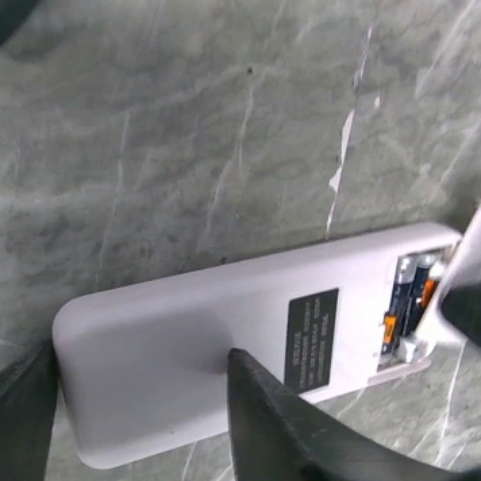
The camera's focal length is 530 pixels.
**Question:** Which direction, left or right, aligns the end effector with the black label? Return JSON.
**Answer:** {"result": "right"}

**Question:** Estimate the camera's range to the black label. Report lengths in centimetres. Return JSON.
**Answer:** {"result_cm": 15.5}

